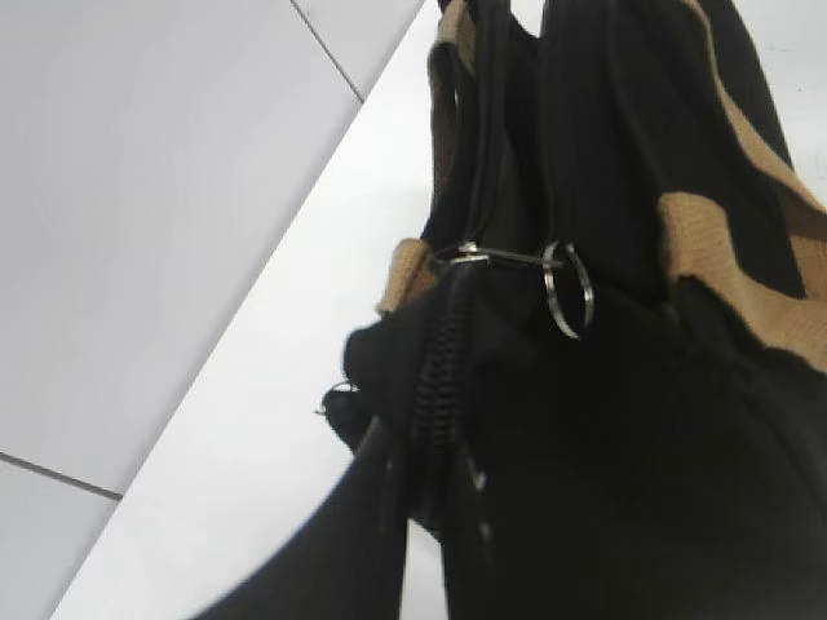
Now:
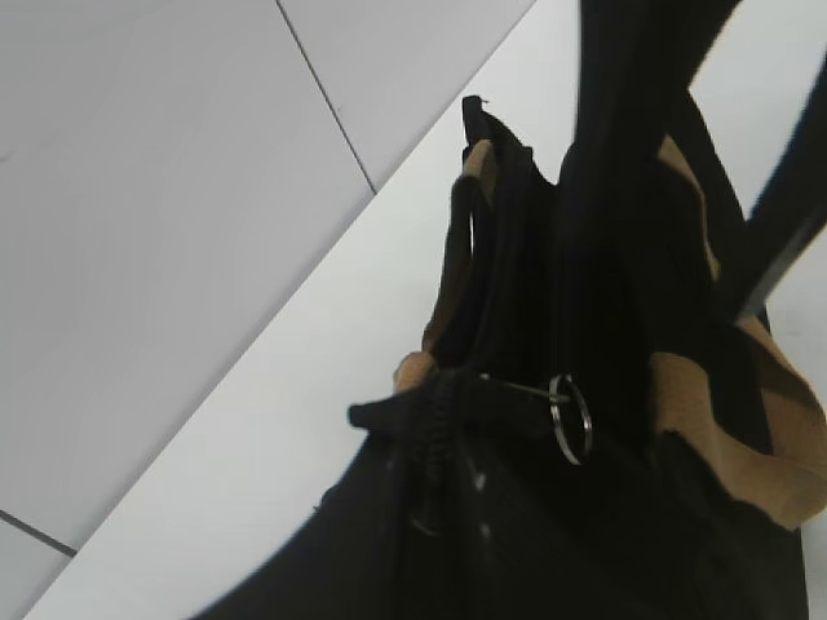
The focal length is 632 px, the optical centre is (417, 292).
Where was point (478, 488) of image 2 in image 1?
on the gripper
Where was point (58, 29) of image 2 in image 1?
out of view
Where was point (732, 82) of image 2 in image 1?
out of view
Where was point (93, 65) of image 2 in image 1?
out of view
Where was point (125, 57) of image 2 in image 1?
out of view
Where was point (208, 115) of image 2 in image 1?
out of view
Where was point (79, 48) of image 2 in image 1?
out of view
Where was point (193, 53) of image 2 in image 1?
out of view
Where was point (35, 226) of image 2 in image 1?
out of view
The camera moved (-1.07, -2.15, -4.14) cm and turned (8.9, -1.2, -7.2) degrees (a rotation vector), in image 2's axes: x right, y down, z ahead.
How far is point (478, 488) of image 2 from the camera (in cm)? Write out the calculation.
Same point in image 1: it moves with the camera, so can't triangulate
Estimated depth ≈ 8.8 cm
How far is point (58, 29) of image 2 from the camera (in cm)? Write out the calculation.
Same point in image 1: out of view, so can't triangulate
Estimated depth ≈ 31.1 cm
